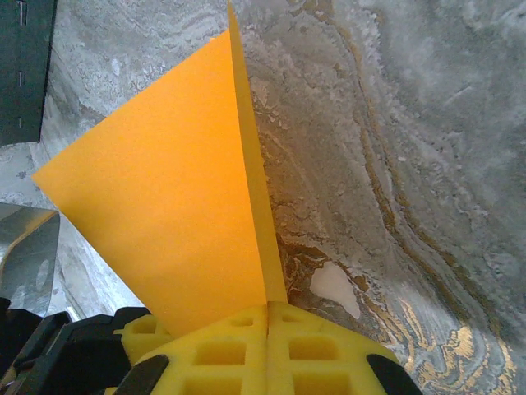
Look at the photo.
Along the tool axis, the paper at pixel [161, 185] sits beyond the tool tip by 25 mm.
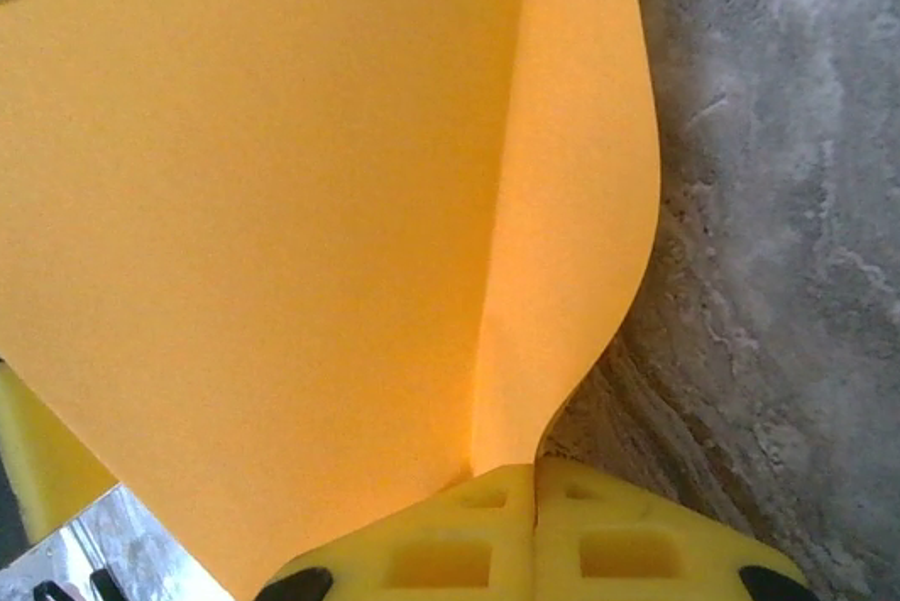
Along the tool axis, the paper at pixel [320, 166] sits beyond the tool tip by 23 mm.
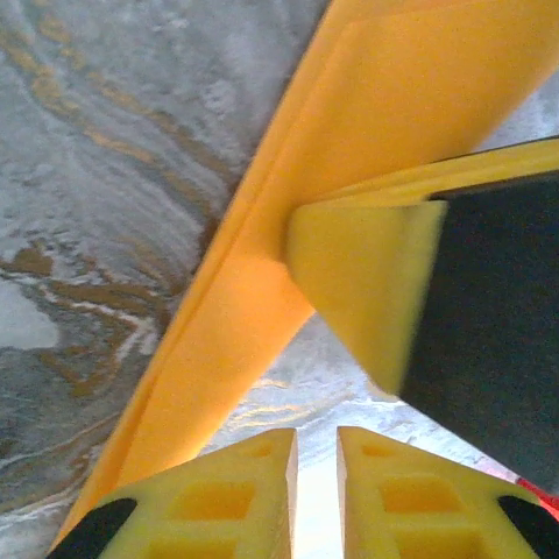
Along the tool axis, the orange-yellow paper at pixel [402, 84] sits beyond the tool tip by 43 mm.
